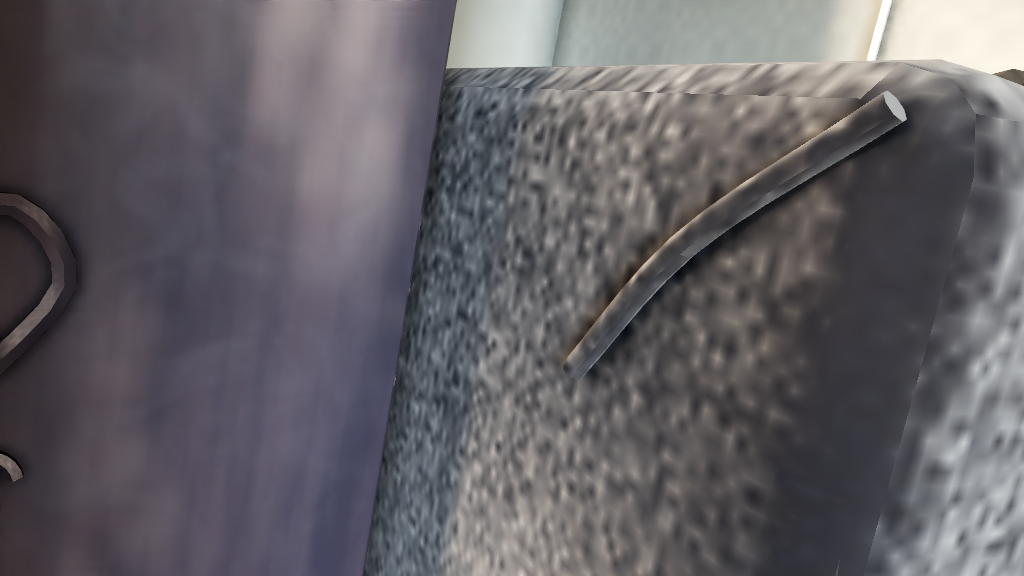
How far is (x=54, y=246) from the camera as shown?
0.277m

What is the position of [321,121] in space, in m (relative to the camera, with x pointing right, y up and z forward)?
(-0.077, 0.067, 0.317)

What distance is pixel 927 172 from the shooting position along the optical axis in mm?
209

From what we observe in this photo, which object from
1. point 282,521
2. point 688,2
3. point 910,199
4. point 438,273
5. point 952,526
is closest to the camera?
point 910,199

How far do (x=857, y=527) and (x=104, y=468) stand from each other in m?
0.271

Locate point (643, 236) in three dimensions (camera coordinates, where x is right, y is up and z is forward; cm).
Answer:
(4.9, 1.9, 29.4)

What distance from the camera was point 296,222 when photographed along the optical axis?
0.322m

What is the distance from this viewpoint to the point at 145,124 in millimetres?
287

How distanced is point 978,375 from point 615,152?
0.496ft

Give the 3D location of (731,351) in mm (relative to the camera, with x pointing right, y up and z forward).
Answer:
(70, -20, 252)

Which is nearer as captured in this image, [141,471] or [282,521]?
[141,471]

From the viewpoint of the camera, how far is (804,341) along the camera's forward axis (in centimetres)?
22.9

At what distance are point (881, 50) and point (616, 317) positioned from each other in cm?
37.9

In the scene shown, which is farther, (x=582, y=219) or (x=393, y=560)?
(x=393, y=560)

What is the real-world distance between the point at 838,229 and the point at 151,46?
24.0cm

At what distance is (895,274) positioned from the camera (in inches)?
8.42

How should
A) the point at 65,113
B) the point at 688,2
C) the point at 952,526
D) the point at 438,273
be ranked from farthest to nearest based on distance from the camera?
the point at 688,2 → the point at 438,273 → the point at 65,113 → the point at 952,526

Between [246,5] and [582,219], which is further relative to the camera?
[582,219]

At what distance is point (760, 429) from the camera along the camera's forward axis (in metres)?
0.239

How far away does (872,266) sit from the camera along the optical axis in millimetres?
215

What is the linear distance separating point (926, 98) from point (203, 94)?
24.3cm

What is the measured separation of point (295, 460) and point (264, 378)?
0.042 meters

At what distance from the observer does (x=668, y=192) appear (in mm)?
284
